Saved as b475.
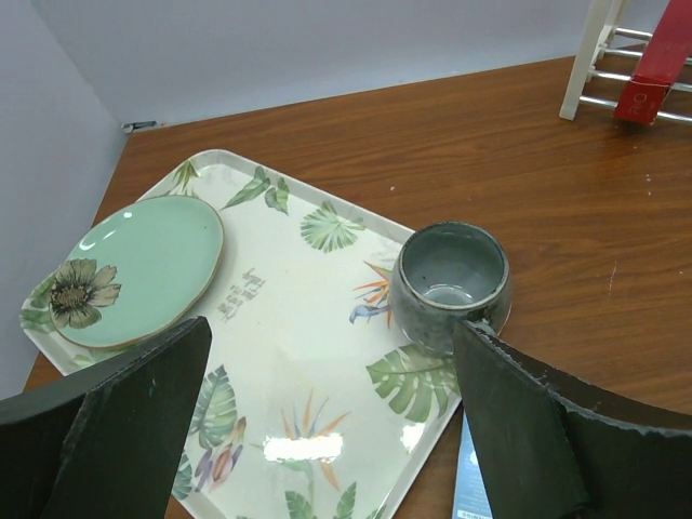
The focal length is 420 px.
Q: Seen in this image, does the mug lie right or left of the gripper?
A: right
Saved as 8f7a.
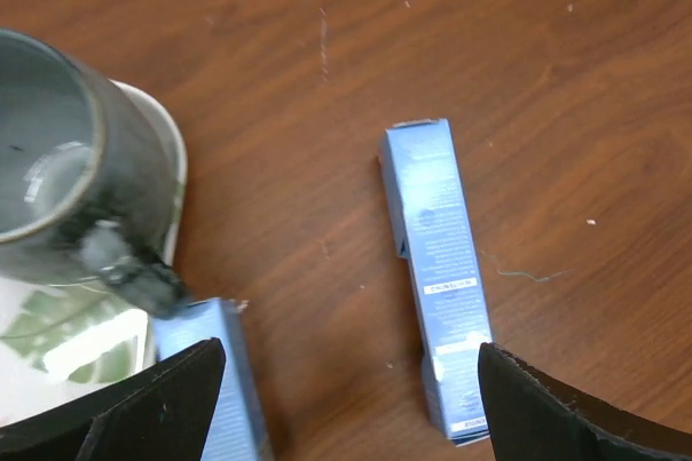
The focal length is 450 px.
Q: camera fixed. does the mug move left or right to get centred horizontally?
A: right
